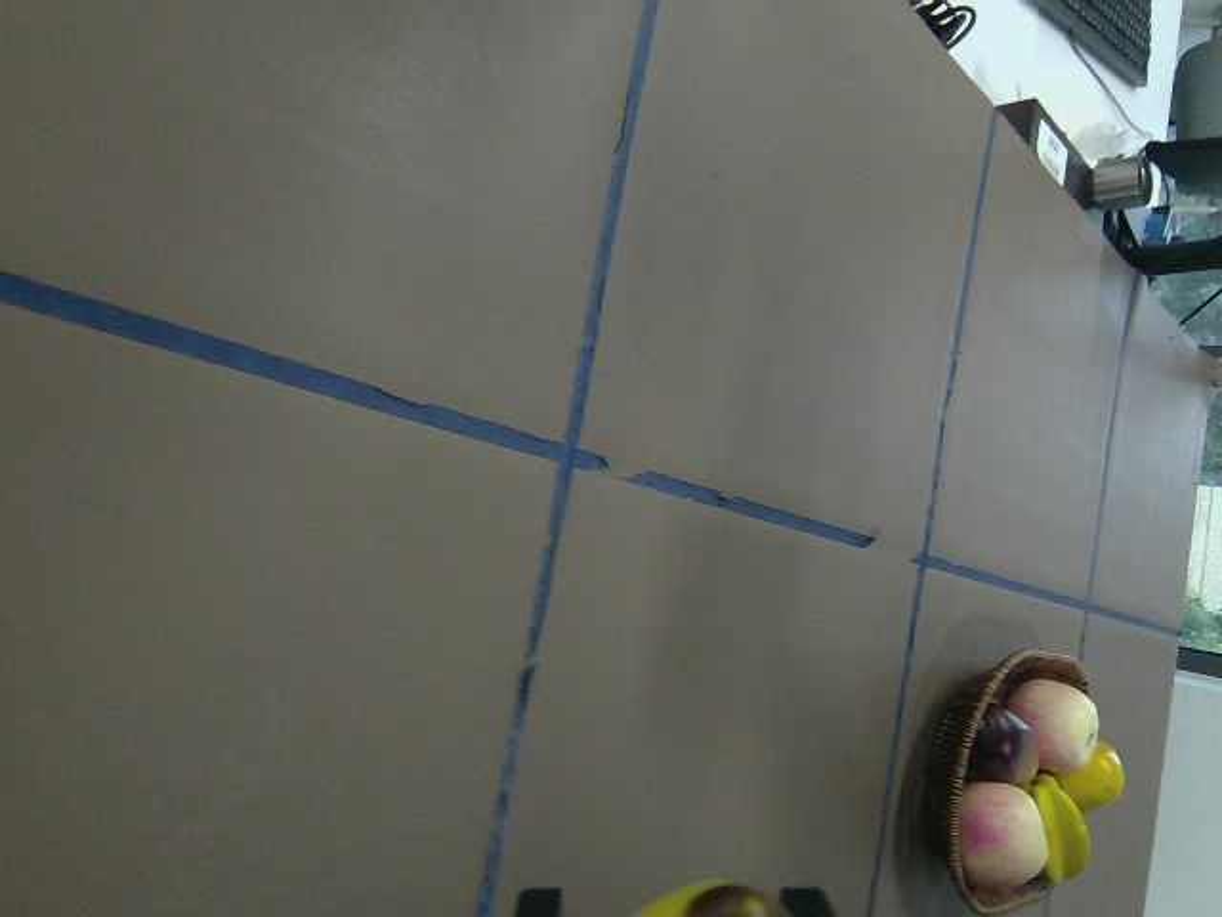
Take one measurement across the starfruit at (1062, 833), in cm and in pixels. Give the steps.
True span ≈ 9.3 cm
Edges: (1051, 776), (1072, 877)
Apparent span = √((1072 − 1051)² + (877 − 776)²) = 103 px
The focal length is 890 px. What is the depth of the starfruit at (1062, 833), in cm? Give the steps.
Distance from the camera = focal length × true span ÷ apparent span = 890 × 9.3 ÷ 103 = 80.4 cm
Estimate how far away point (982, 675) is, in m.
0.767
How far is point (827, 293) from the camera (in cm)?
60.8
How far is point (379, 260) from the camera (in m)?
0.376
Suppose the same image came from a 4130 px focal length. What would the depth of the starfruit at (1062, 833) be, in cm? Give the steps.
Distance from the camera = focal length × true span ÷ apparent span = 4130 × 9.3 ÷ 103 = 372.9 cm
